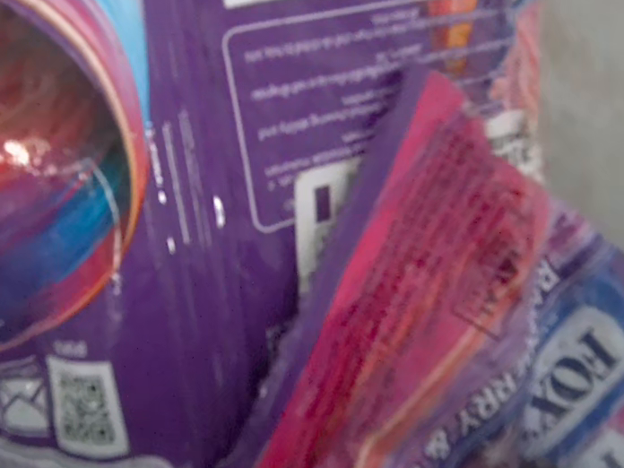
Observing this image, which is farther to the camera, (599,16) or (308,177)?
(599,16)

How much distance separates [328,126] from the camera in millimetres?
85

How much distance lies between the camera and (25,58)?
0.229ft

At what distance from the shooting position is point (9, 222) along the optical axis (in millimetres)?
71

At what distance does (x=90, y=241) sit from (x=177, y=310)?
0.047 feet

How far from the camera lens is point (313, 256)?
0.289 ft

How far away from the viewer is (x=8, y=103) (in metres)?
0.070

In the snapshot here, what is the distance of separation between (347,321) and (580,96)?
0.068m

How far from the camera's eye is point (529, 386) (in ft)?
0.317

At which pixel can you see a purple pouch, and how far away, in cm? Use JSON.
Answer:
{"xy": [178, 188], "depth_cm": 7.7}

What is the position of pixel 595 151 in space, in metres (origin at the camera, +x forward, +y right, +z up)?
(0.123, 0.055, 0.016)

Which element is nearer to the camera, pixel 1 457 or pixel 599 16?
pixel 1 457

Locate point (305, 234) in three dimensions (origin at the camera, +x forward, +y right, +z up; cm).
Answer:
(8.7, -0.2, 0.0)

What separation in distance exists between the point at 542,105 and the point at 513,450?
59 mm

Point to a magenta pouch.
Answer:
(411, 357)

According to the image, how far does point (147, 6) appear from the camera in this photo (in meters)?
0.072

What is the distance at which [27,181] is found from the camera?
7.1 centimetres
